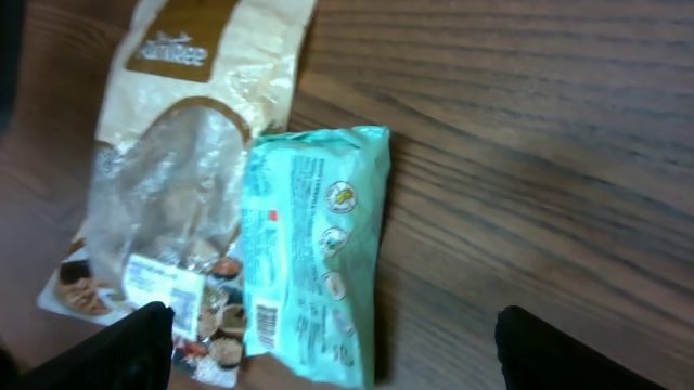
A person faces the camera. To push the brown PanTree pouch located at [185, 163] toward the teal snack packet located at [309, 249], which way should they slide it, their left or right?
Left.

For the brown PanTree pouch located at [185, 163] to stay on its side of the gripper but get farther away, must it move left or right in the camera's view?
Left.

